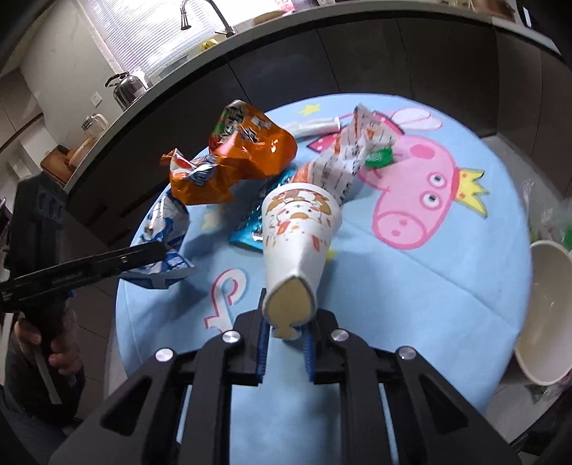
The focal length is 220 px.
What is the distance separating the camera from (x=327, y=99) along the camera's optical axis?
36.6 cm

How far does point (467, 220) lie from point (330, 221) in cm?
12.6

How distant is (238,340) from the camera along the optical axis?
7.5 cm

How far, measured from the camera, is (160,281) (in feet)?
0.579

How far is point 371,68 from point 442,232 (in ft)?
2.712

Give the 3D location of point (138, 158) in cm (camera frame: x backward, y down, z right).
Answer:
(-81.2, -34.4, -67.3)

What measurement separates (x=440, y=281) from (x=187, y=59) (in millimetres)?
1438

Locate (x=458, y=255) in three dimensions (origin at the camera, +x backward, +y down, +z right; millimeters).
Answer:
(-122, 16, 123)

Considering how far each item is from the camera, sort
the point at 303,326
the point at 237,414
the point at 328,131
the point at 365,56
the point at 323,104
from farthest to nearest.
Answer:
the point at 365,56 → the point at 323,104 → the point at 328,131 → the point at 237,414 → the point at 303,326

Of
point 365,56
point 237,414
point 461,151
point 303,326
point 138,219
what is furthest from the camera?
point 138,219

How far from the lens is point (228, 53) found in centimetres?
56.6

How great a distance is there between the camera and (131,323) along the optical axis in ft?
0.683

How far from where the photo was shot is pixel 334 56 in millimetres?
601

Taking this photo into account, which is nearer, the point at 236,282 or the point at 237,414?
the point at 237,414

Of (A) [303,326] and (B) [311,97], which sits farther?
(B) [311,97]

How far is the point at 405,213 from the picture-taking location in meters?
0.163

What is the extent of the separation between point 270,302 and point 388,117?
300mm

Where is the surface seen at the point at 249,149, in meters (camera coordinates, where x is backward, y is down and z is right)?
(-0.201, -0.080, -0.035)

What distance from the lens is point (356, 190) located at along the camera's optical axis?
199 mm

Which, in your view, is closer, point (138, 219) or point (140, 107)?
point (140, 107)

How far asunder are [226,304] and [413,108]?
0.355 meters

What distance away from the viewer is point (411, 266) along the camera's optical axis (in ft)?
0.445

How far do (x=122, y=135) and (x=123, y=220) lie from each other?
1.874ft
